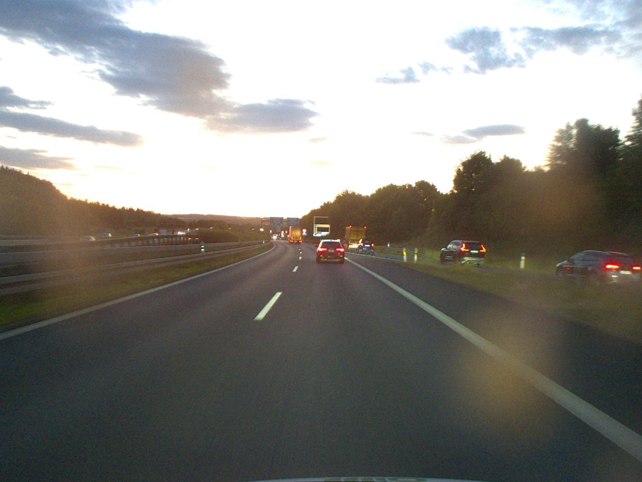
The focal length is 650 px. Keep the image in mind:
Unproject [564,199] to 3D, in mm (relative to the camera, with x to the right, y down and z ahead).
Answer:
(17660, -2900, 46478)

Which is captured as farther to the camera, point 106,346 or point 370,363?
point 106,346

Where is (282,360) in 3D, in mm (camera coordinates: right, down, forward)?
(-484, 1435, 8233)

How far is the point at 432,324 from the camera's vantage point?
460 inches

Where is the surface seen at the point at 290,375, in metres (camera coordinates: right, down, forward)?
(-0.34, 1.45, 7.38)

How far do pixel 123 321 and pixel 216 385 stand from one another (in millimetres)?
5531

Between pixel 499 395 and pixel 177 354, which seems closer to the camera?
pixel 499 395

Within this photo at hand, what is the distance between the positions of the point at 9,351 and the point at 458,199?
6549 centimetres

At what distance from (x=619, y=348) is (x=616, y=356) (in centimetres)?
75

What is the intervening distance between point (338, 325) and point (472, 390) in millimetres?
5122

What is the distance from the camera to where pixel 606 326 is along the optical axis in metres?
12.3

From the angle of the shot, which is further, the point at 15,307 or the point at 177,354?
the point at 15,307

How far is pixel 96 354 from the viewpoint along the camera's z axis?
8.61 m

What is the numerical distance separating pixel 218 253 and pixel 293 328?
26797mm

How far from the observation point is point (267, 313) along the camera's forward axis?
13.4 meters

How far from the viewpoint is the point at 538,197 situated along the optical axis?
52551 millimetres

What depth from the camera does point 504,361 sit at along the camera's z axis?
26.5 feet

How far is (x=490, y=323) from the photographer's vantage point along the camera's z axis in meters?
11.8

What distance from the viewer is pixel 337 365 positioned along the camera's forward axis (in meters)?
7.89

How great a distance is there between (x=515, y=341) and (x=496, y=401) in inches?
156

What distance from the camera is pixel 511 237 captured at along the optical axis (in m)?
55.4

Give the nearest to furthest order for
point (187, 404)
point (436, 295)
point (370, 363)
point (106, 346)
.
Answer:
point (187, 404)
point (370, 363)
point (106, 346)
point (436, 295)

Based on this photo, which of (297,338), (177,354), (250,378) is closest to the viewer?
(250,378)
